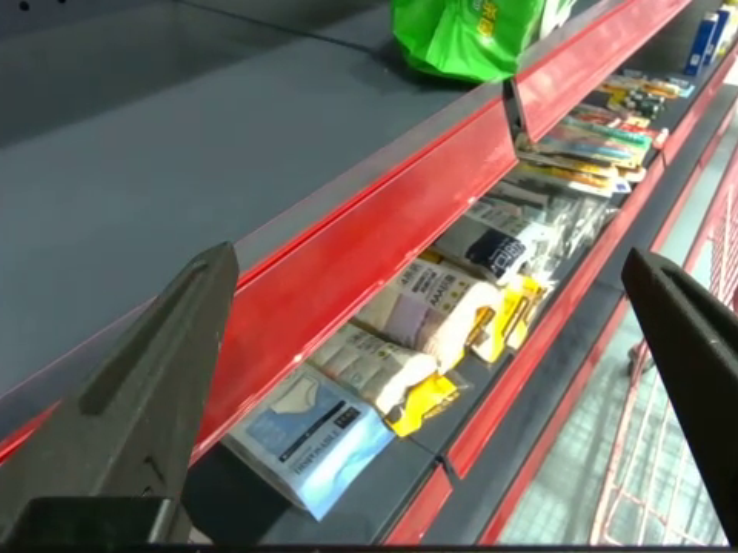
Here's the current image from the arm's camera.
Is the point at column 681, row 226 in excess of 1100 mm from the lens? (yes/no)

Yes.

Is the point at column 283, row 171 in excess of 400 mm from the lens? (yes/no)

No.

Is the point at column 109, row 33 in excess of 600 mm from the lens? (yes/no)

No.

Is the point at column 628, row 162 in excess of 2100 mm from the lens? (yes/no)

No.

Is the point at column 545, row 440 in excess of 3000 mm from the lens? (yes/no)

No.

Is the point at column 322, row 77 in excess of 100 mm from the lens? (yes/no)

Yes.

